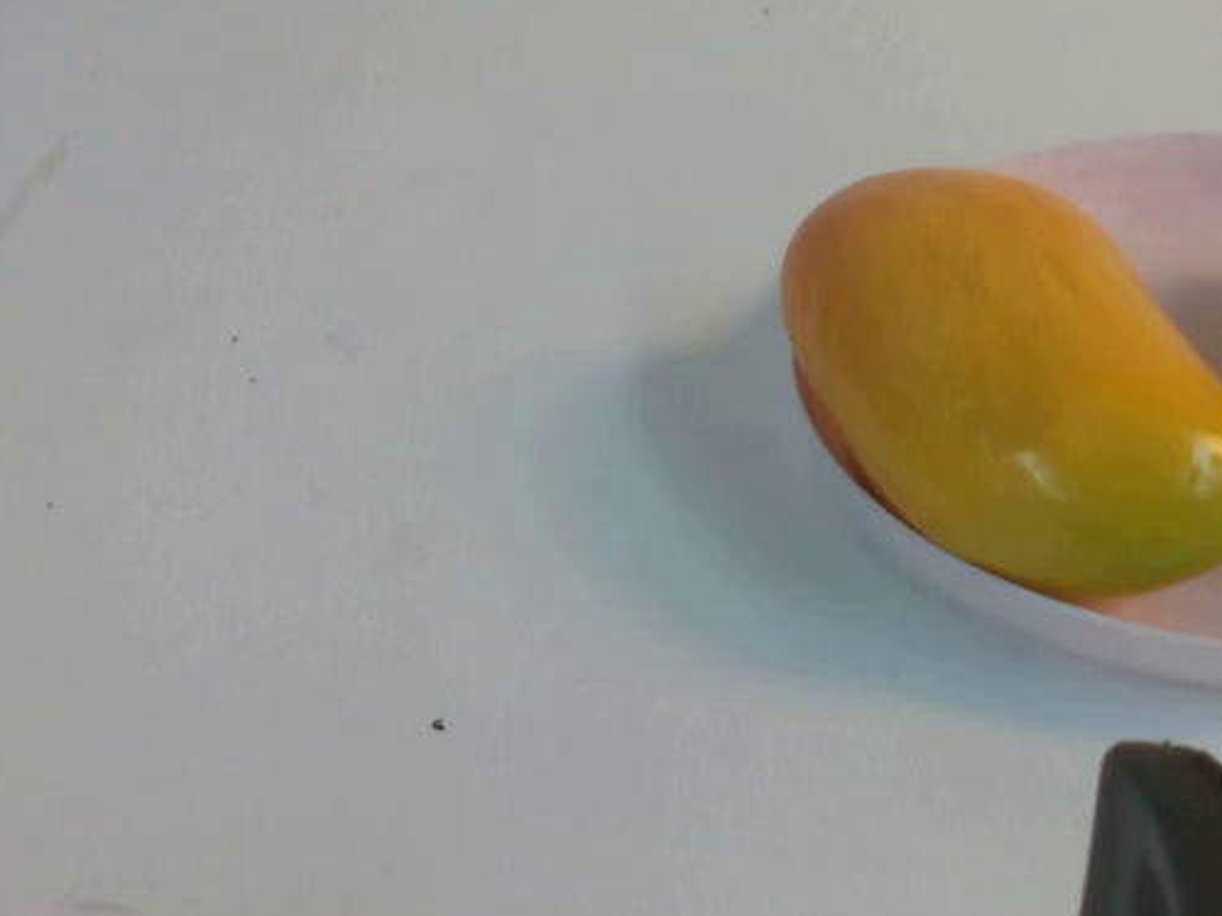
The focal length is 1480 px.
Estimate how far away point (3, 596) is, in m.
0.328
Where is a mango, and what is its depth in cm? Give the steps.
Location: (1012, 393)
Edges: (879, 496), (1143, 290)
Size in the image = sqrt((1143 - 879)^2 + (496 - 290)^2) = 335 px
Actual size: about 6.2 cm
Depth = focal length * actual size / size in the image = 1480 * 6.2 / 335 = 27.4 cm
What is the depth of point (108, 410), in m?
0.377
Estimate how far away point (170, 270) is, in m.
0.426
